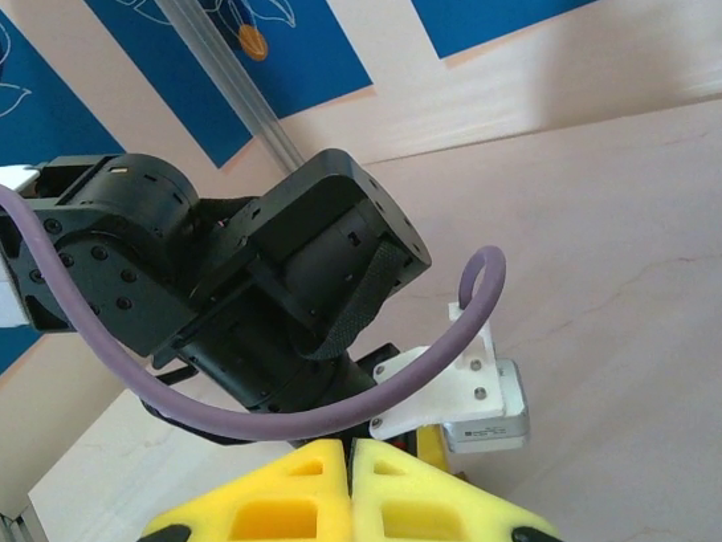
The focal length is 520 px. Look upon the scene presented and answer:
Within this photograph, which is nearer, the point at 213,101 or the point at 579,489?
the point at 579,489

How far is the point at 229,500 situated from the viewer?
0.069m

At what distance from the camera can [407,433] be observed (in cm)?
27.4

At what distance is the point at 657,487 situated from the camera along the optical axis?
287mm

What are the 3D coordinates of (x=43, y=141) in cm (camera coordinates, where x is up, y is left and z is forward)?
(18.6, 45.5, 73.0)

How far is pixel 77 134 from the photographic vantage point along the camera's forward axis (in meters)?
0.760

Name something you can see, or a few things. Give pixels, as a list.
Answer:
- purple cable (322, 420)

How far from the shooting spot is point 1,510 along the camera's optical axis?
690 mm

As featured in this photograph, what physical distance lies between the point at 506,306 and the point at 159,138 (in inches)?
25.45

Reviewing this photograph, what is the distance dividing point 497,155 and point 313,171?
510 mm

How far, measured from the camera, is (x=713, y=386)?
0.313m

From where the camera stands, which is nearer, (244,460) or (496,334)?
(496,334)

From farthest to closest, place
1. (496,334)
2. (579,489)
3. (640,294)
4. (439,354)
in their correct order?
1. (496,334)
2. (640,294)
3. (579,489)
4. (439,354)

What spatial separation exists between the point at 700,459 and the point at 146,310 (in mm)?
298

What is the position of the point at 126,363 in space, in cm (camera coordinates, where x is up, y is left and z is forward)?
(-2.8, 7.0, 15.3)

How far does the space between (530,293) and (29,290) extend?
1.237ft

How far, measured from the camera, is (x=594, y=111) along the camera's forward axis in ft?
2.021

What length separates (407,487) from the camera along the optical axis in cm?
7.3
